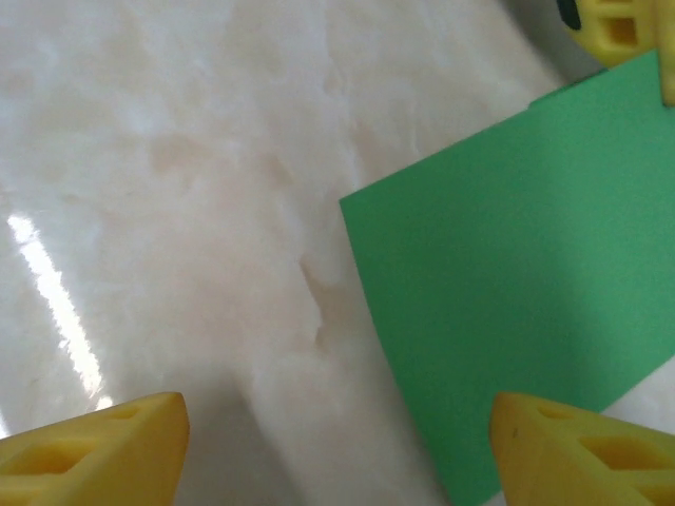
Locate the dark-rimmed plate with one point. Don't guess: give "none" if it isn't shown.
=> none
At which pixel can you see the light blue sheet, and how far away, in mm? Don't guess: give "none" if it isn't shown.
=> none
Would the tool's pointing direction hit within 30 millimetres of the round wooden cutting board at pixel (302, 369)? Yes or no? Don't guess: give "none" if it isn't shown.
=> none
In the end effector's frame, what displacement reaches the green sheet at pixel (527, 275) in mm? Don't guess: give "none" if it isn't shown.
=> Right by 50 millimetres, up by 20 millimetres and forward by 28 millimetres
